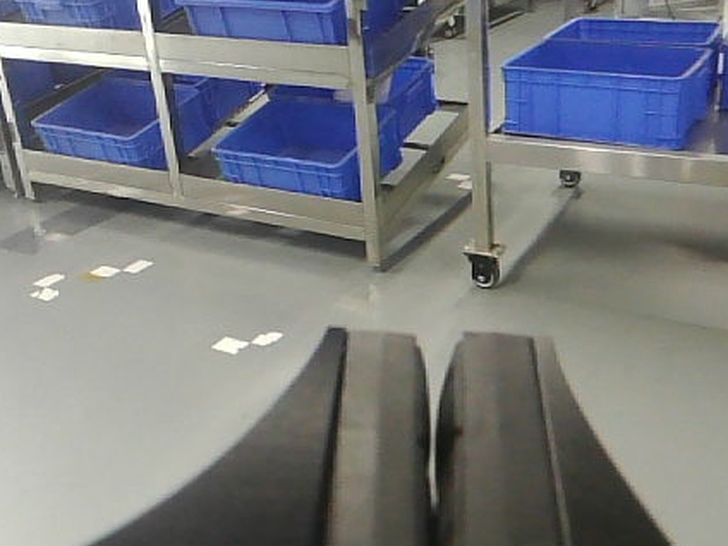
depth diff the spot at [234, 289] - the spot at [704, 327]: 0.32 m
the spot at [515, 270] depth value: 2.08 m
the spot at [24, 212] observed depth: 2.67 m
depth at the spot at [409, 256]: 2.19 m
the spot at [409, 256] → the spot at [515, 270] length: 0.28 m
